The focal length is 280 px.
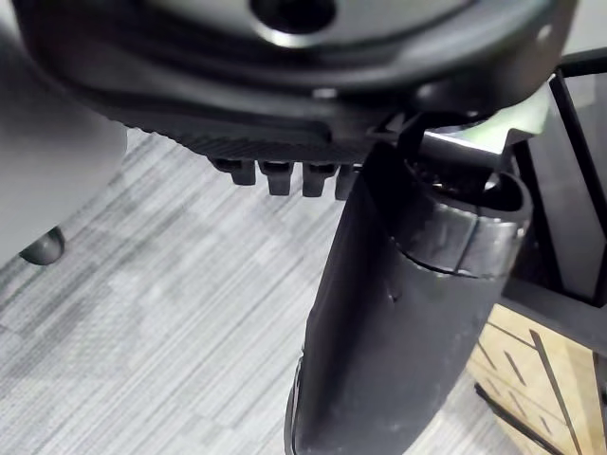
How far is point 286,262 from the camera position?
73.1 cm

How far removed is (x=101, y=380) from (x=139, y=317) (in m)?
0.162

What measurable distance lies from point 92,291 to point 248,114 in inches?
27.88

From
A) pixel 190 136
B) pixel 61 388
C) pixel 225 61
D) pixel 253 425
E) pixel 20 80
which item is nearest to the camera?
pixel 225 61

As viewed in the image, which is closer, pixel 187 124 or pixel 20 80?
pixel 187 124

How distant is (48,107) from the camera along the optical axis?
16.5cm

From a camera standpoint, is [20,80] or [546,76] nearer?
[546,76]

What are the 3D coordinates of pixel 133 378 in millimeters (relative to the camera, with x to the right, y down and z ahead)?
(-410, 303, 653)

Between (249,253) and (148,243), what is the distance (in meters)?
0.213

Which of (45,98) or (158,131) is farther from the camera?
(45,98)

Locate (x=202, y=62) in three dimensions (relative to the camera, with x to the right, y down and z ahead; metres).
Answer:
(-0.016, -0.027, 0.042)

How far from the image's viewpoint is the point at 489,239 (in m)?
0.045

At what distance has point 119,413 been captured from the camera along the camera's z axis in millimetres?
658

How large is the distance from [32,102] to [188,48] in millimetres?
192

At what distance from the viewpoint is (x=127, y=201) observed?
575 millimetres

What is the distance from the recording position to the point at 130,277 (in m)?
0.609

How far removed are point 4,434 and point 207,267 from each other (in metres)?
0.541

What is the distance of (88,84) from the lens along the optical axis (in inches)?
1.80

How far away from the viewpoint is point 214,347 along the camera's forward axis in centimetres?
71.1

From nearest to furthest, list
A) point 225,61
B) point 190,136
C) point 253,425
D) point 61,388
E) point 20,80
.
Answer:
1. point 225,61
2. point 190,136
3. point 20,80
4. point 61,388
5. point 253,425

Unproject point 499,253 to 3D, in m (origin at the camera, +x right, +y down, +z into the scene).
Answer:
(0.030, 0.001, 0.046)

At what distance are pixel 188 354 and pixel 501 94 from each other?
0.778 meters

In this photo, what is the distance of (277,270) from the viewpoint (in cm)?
72.6
